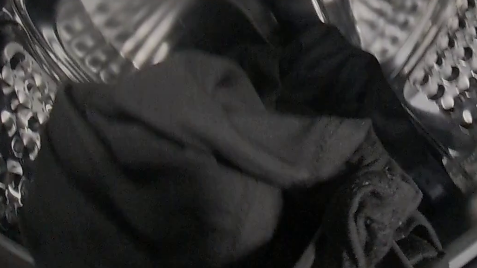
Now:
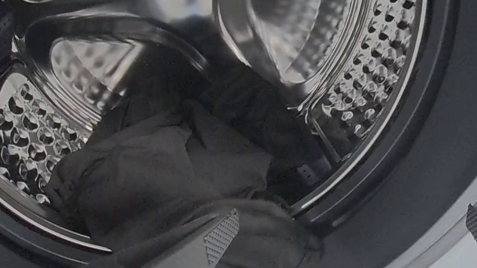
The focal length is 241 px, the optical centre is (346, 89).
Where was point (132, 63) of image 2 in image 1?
[163, 21]
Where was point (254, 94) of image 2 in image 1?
[343, 64]
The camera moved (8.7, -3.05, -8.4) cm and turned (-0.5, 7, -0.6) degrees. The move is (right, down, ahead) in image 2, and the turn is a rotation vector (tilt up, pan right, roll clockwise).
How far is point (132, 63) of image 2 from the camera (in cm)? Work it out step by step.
Match in image 1: (163, 21)
Lens distortion: too large to triangulate
Depth ≈ 24.0 cm
